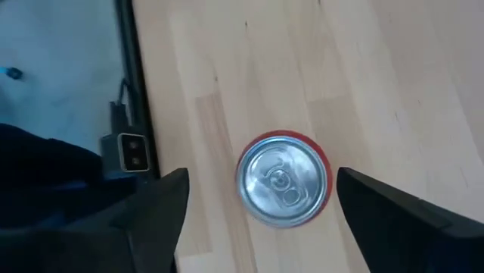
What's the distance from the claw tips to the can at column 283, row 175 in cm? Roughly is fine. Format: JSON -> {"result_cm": 4}
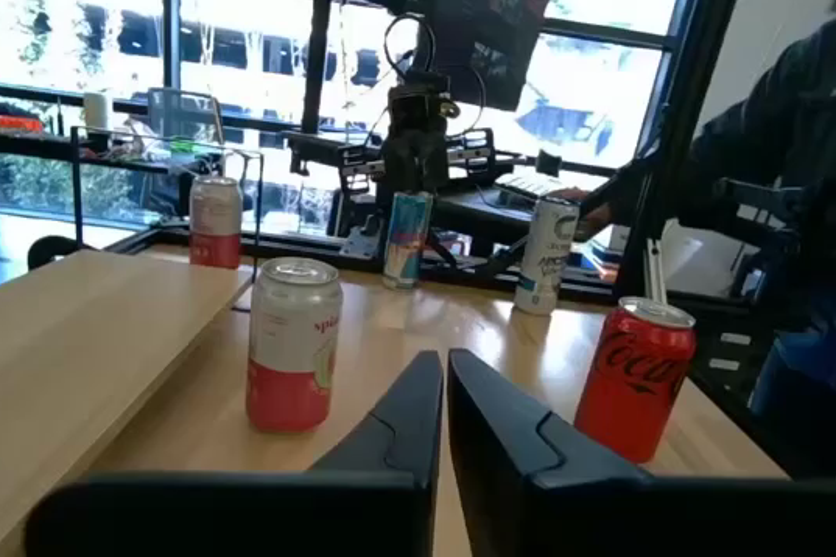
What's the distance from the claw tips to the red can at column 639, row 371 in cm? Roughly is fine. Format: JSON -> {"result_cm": 31}
